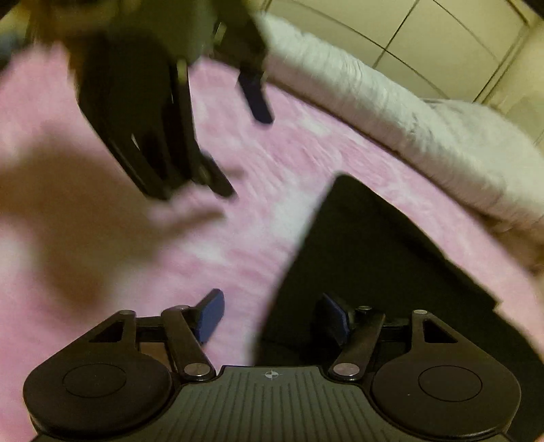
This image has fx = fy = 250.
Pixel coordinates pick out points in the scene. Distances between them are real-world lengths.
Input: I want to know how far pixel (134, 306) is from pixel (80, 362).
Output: About 10.8 cm
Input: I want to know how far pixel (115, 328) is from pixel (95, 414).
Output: About 4.3 cm
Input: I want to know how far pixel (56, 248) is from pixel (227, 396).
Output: About 17.7 cm
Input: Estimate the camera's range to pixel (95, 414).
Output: About 3.3 cm
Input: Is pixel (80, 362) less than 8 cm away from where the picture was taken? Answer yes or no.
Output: Yes
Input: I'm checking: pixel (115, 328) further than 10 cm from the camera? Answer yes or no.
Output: No
